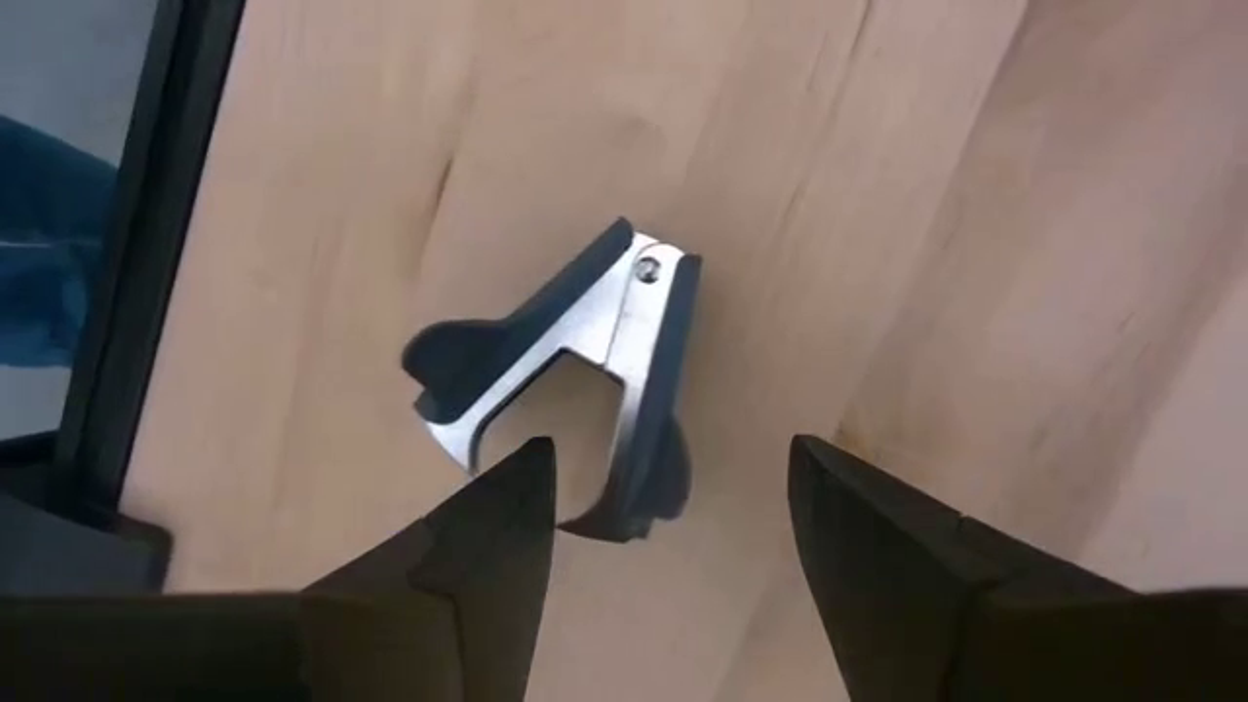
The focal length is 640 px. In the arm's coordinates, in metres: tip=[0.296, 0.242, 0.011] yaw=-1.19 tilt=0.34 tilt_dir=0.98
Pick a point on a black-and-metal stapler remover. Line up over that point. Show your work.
Black-and-metal stapler remover: pixel (638, 336)
Where the gripper would land: (683, 459)
Offset right in the image ≈ -0.007 m
Offset up in the image ≈ 0.022 m
Image right, in the arm's axes = (cos(yaw), sin(yaw)) = (cos(-1.19), sin(-1.19)) = (0.372, -0.928)
Image up, in the arm's axes = (-sin(yaw), cos(yaw)) = (0.928, 0.372)
Move = offset right * image right + offset up * image up = -0.007 * (0.372, -0.928) + 0.022 * (0.928, 0.372) = (0.018, 0.015) m
Goal = tip + move = (0.296, 0.242) + (0.018, 0.015) = (0.314, 0.257) m
Length of the move = sqrt(0.018^2 + 0.015^2) = 0.023 m
Lined up before moving (within 0.02 m)? 0.023 >= 0.02, so no
